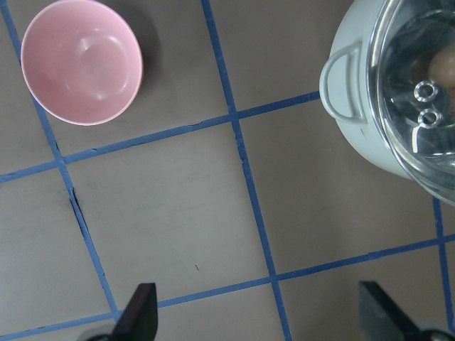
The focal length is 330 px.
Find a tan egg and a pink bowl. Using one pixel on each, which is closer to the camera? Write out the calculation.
Tan egg: pixel (441, 70), depth ≈ 34.9 cm
Pink bowl: pixel (81, 57), depth ≈ 40.0 cm
Depths: 34.9 < 40.0
Closer: tan egg
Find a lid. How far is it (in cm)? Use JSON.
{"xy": [424, 96], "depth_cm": 36.9}
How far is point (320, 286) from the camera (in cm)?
47.4
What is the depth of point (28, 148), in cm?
43.3
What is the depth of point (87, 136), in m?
0.429
